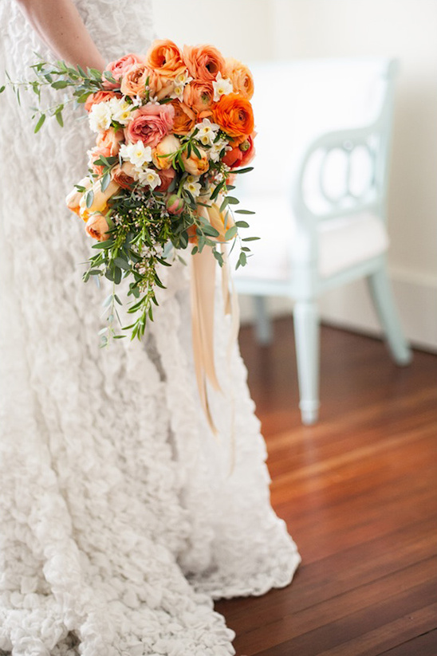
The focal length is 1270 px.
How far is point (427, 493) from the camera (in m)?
2.520
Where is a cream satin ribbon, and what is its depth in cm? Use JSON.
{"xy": [206, 322], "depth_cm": 217.7}
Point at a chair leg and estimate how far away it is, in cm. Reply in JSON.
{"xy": [308, 358], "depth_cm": 286.0}
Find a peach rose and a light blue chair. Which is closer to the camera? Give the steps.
Peach rose: pixel (150, 123), depth ≈ 192.6 cm
Light blue chair: pixel (320, 198), depth ≈ 311.6 cm
Compare the depths: 192.6 < 311.6
Closer: peach rose
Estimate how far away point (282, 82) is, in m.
3.221
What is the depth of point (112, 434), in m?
2.196
